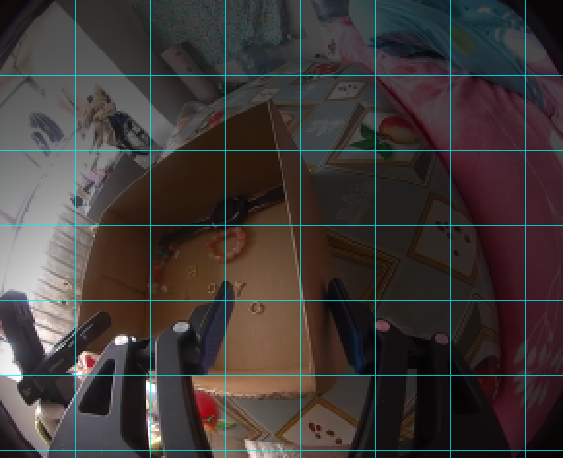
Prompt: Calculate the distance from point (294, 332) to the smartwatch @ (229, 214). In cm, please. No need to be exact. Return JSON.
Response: {"estimate_cm": 16}

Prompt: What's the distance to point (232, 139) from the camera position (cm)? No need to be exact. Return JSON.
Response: {"estimate_cm": 21}

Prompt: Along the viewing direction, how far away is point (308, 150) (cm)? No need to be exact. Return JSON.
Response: {"estimate_cm": 28}

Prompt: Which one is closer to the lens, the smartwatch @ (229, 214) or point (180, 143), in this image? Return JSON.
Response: {"estimate": "smartwatch @ (229, 214)"}

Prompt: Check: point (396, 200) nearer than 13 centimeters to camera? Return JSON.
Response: {"estimate": false}

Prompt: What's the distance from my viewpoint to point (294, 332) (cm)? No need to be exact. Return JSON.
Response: {"estimate_cm": 18}

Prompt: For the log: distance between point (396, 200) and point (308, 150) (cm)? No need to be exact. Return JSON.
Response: {"estimate_cm": 15}

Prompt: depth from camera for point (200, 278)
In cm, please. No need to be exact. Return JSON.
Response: {"estimate_cm": 26}

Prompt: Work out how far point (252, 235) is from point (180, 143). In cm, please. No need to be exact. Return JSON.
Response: {"estimate_cm": 41}

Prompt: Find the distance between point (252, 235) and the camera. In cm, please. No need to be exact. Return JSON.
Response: {"estimate_cm": 25}

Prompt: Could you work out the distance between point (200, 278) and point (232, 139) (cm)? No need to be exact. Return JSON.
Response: {"estimate_cm": 17}

